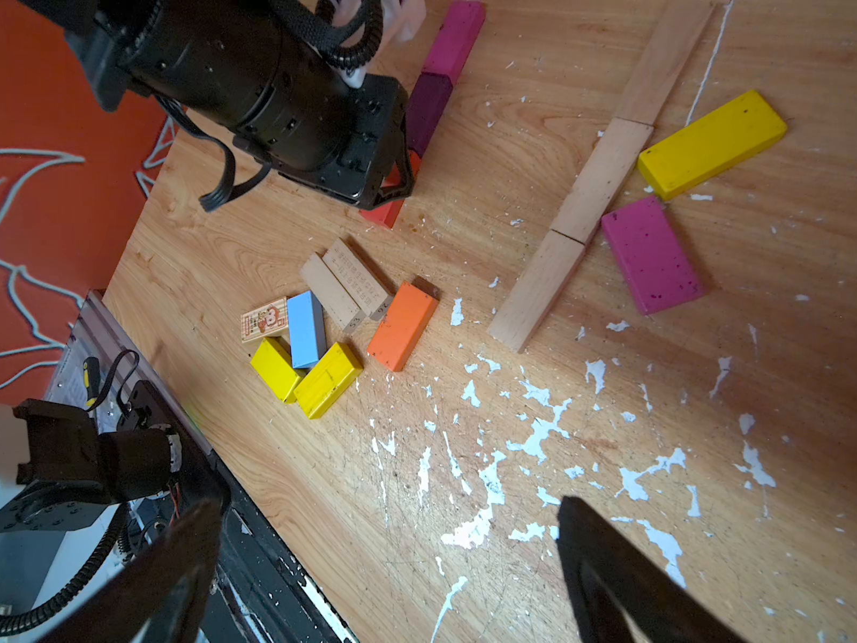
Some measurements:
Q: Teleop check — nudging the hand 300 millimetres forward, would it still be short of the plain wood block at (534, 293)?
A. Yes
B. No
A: B.
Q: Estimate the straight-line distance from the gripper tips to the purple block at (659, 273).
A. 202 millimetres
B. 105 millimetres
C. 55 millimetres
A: A.
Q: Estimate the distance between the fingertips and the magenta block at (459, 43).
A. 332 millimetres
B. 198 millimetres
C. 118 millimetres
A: A.
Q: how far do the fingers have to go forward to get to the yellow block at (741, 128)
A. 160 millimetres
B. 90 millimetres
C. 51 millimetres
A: A.
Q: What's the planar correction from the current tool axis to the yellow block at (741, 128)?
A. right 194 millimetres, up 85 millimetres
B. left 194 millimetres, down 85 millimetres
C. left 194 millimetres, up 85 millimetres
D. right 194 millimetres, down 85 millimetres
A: A.
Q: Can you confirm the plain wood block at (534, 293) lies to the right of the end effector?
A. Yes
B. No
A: A.
